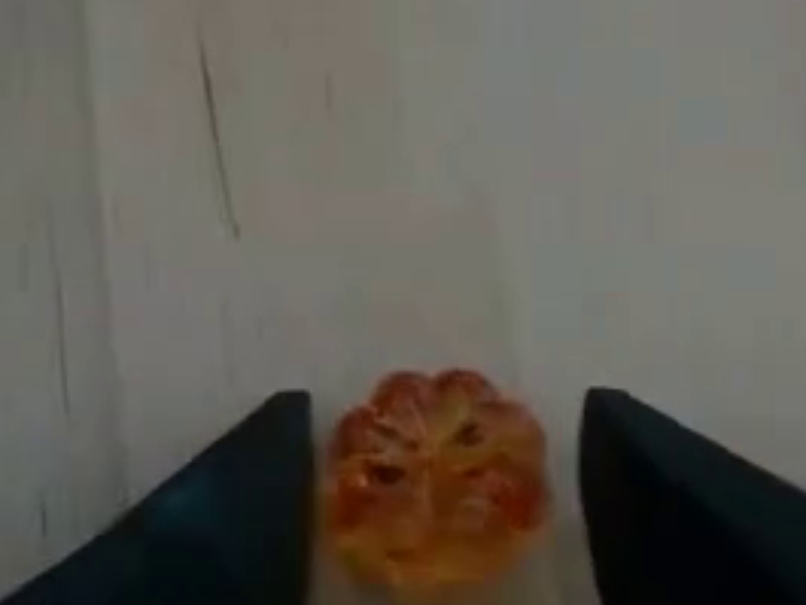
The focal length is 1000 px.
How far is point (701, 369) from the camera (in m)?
0.121
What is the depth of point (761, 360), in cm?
12.3
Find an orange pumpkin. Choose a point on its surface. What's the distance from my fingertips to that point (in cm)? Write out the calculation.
Where the fingertips would meet: pixel (443, 429), depth ~ 10.9 cm
Orange pumpkin: pixel (436, 457), depth ~ 9.7 cm
Forward = object depth - fingertip depth = 9.7 - 10.9 = -1.2 cm
Right of the fingertips ~ -0.2 cm
Down from the fingertips ~ 0.1 cm
Straight-line distance = sqrt(forward**2 + right**2 + down**2) = sqrt((-1.2)**2 + (-0.2)**2 + 0.1**2) = 1.2 cm
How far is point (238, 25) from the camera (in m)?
0.125
